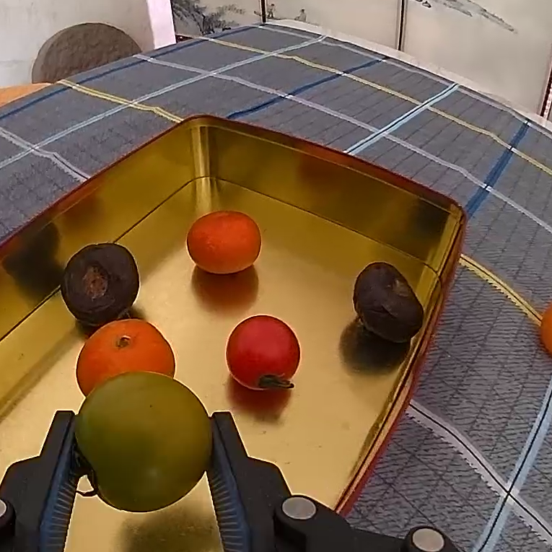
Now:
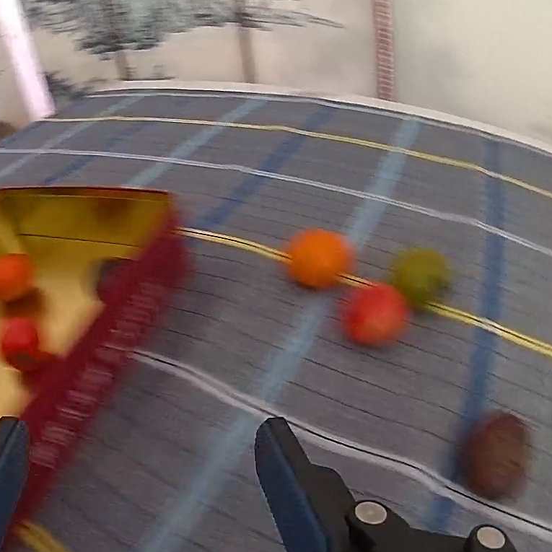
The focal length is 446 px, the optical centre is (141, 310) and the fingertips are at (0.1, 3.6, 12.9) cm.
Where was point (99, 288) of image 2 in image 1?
[361, 300]
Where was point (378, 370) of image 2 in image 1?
out of view
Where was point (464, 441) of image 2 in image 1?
out of view
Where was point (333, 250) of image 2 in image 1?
out of view
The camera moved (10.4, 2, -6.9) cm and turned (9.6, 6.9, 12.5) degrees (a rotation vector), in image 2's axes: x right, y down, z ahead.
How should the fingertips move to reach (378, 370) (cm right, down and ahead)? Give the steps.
Match in image 1: out of view, so can't triangulate
Depth by eye ~ 20.4 cm
Right of the camera ~ 12.2 cm
Down from the camera ~ 3.1 cm
From the fingertips = (right, down, depth) - fingertips = (12.2, 3.1, 20.4) - (0.1, 3.6, 12.9) = (12.1, -0.5, 7.5) cm
Is that point where the fingertips would close? no
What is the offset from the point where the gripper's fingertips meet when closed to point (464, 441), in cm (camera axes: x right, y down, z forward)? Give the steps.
Match in image 1: out of view, so can't triangulate
Depth by eye ~ 16.0 cm
Right of the camera ~ 15.0 cm
Down from the camera ~ 6.1 cm
From the fingertips = (right, down, depth) - fingertips = (15.0, 6.1, 16.0) - (0.1, 3.6, 12.9) = (14.9, 2.5, 3.1) cm
Is that point where the fingertips would close? no
